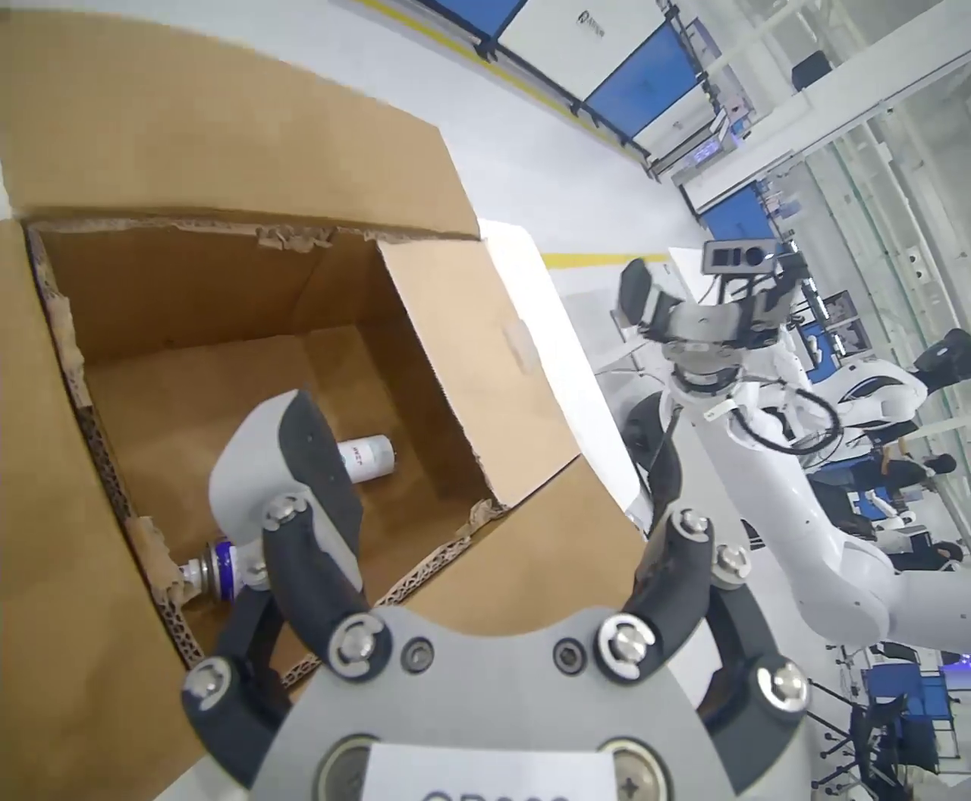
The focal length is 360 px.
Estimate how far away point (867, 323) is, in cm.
496.6
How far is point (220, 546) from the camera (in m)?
0.238
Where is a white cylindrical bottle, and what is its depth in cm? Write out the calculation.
Pixel: (369, 459)
Endpoints: (363, 437), (373, 479)
Size in pixels = √((373 - 363)² + (479 - 437)²) = 43 px
Physical size ≈ 3.9 cm
Distance from the camera = focal length · physical size / size in pixels = 360 · 3.9 / 43 = 32.7 cm
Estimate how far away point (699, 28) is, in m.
3.704
